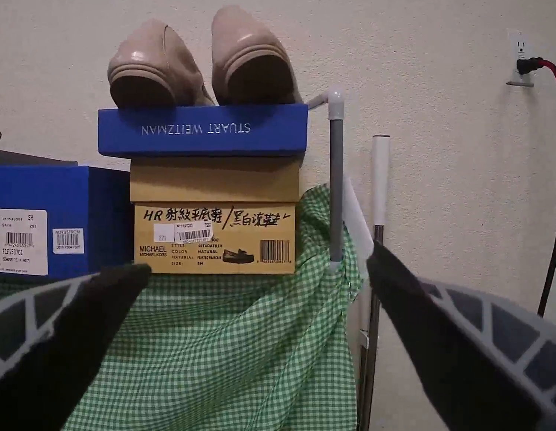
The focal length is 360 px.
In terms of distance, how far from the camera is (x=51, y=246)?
0.26 meters

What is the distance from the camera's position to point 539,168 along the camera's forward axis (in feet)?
2.27

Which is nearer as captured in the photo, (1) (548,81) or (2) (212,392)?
(2) (212,392)

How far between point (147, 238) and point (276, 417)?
205mm

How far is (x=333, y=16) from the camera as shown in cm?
60.8

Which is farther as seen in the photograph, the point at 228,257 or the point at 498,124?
the point at 498,124

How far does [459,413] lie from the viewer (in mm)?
78

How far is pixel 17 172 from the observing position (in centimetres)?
25.3

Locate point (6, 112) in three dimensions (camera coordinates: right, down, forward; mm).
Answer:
(-494, -180, 576)

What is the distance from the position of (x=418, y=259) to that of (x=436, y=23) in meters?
0.45

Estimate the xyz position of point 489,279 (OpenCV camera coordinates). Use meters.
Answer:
(0.423, 0.131, 0.712)

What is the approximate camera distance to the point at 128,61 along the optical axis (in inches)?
9.29

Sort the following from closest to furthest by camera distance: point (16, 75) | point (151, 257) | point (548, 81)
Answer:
1. point (151, 257)
2. point (16, 75)
3. point (548, 81)

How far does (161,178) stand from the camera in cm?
29.5

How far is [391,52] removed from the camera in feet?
2.06

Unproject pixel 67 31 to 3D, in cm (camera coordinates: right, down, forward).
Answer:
(-37.6, -32.4, 56.5)

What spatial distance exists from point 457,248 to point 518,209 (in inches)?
6.10

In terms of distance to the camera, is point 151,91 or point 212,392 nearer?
point 151,91

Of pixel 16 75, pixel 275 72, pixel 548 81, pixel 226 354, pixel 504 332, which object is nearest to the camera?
pixel 504 332

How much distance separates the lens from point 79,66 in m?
0.58

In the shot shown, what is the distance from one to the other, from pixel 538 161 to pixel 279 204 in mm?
654

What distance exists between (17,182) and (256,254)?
201 mm

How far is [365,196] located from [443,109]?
0.22 metres
